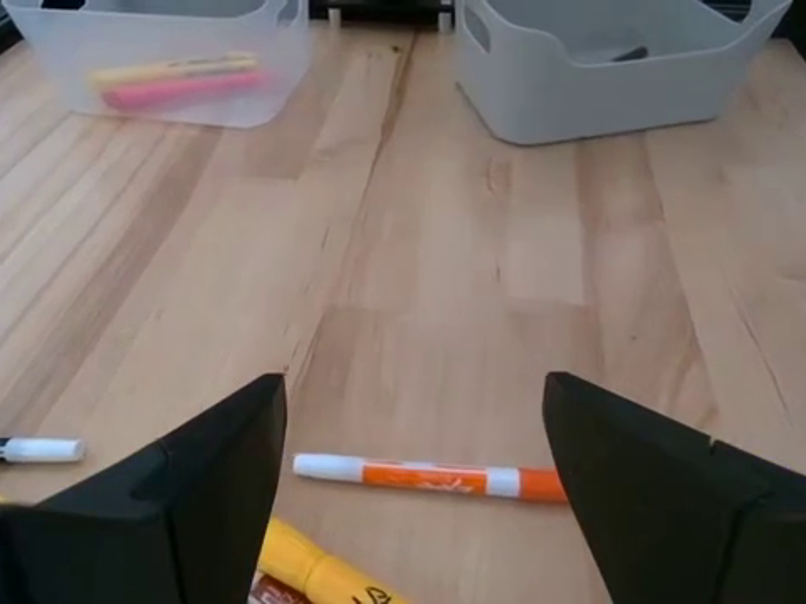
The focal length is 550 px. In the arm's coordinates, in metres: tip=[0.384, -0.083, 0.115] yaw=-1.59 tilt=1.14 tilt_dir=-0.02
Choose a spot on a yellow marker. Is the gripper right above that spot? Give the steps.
Yellow marker: at (316, 569)
Spot straight below the gripper: (401, 597)
Gap right in the picture ~ -0.029 m
Gap up in the picture ~ 0.004 m
Picture right, in the arm's axes = (cos(yaw), sin(yaw)) = (cos(-1.59), sin(-1.59)) = (-0.019, -1.000)
Picture up, in the arm's axes = (-sin(yaw), cos(yaw)) = (1.000, -0.019)
Move = gap right * picture right + gap up * picture up = -0.029 * (-0.019, -1.000) + 0.004 * (1.000, -0.019) = (0.005, 0.029) m
Target = tip + move = (0.384, -0.083) + (0.005, 0.029) = (0.389, -0.054) m
Length of the move = sqrt(0.005**2 + 0.029**2) = 0.029 m
Lined up (within 0.02 m)? 0.029 >= 0.02, so no
